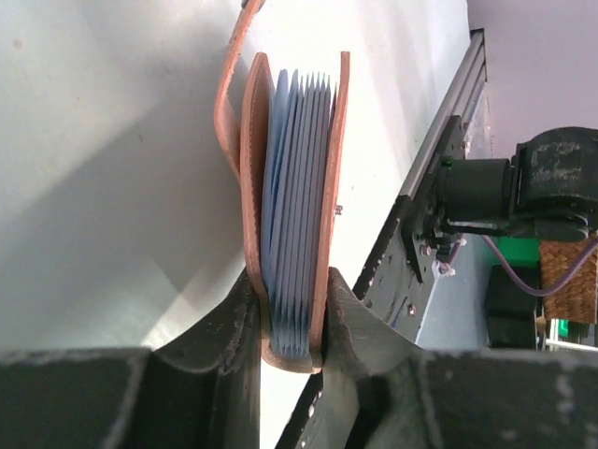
Operator: Let me know the depth of point x=362, y=226. I need it in centimeters. Tell me briefly.
Robot: Approximately 27.9 centimetres.
Operator: Estimate the distance that separates point x=524, y=23 and point x=362, y=226. I need it in centimeters. Answer in a sentence.
Robot: That's roughly 47.3 centimetres.
Operator: Point x=321, y=197 or point x=524, y=23: which one is nearer the camera? Tell me briefly.
Robot: Going with point x=321, y=197.
